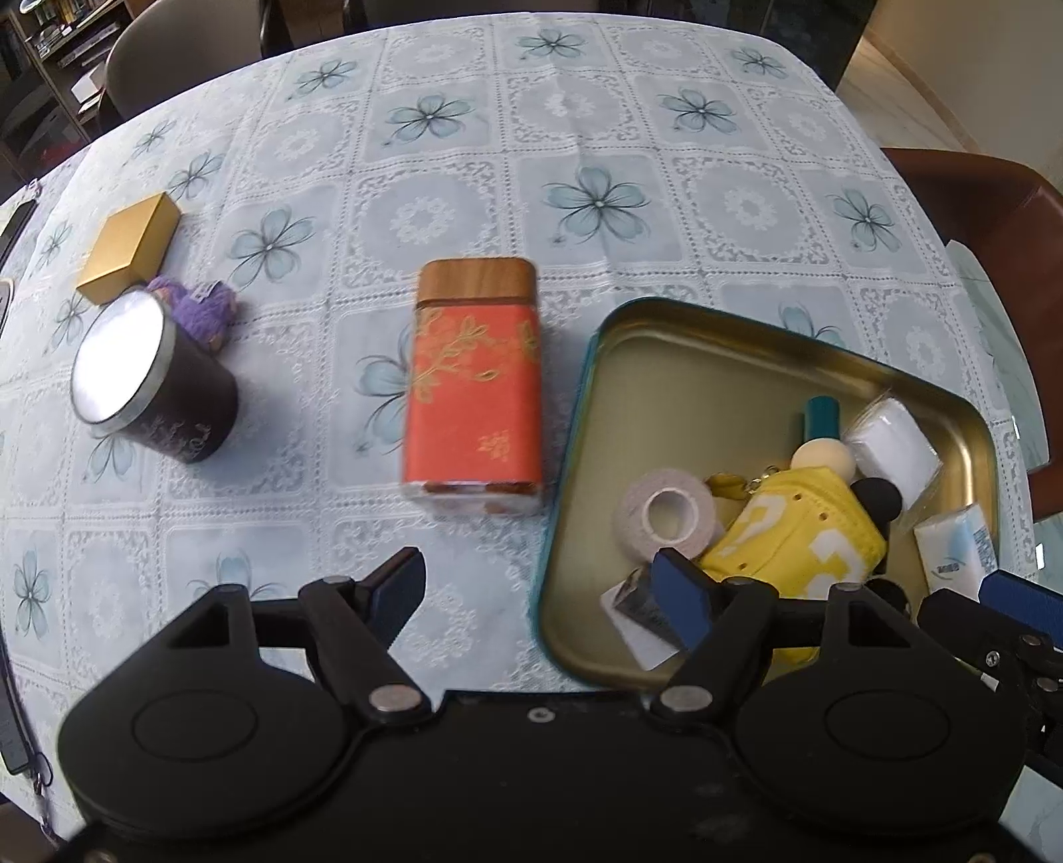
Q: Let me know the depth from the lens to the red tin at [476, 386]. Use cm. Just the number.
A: 21.3
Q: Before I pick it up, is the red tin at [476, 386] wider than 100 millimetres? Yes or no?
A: No.
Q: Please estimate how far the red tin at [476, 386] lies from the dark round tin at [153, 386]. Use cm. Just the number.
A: 16.6
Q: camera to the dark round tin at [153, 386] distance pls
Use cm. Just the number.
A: 19.0
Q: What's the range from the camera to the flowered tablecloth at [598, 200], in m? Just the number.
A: 0.327
